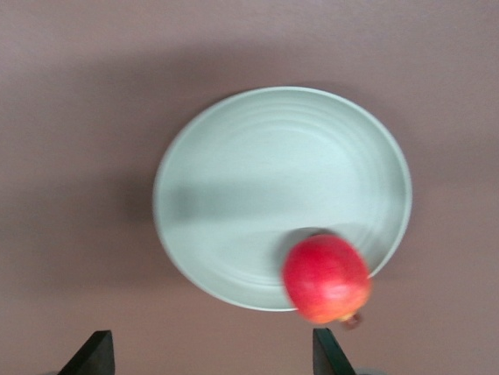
Not the length, the width: how wide is the red fruit? Use mm. Answer in JSON.
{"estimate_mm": 78}
